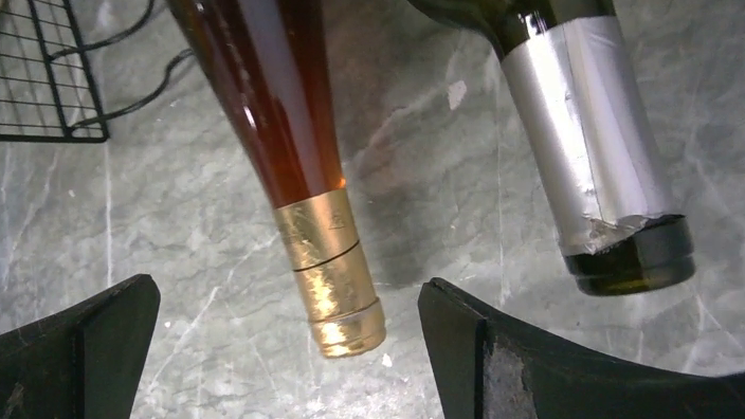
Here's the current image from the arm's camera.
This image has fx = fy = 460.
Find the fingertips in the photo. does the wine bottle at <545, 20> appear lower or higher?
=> higher
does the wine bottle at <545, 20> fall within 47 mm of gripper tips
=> no
